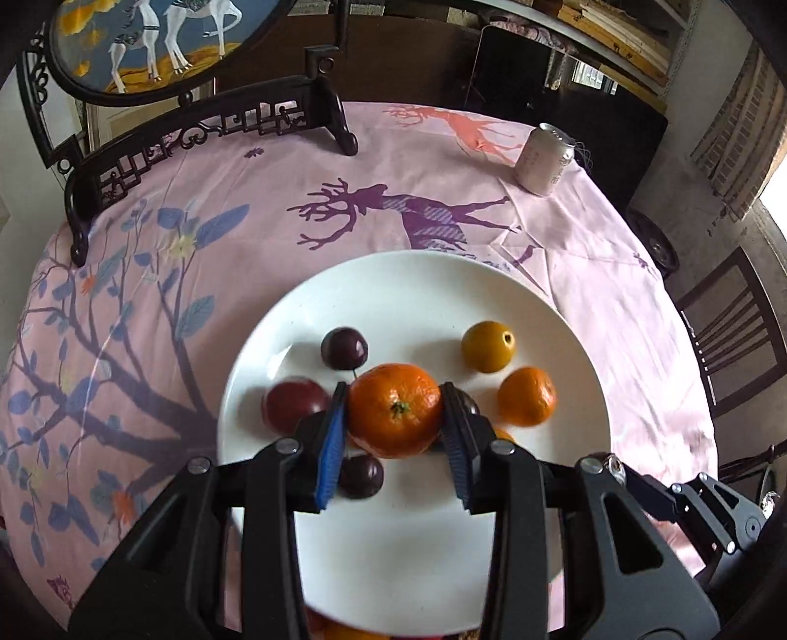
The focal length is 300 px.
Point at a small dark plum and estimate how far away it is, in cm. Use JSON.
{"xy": [343, 349], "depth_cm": 17.3}
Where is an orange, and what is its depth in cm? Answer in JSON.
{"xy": [394, 409], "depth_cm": 10.8}
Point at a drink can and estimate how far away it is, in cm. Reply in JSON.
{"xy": [547, 152], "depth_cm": 30.0}
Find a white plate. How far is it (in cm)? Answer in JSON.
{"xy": [394, 563], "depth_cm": 13.4}
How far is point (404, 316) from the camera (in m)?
0.21
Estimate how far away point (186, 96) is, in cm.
21.3
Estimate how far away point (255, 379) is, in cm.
16.0
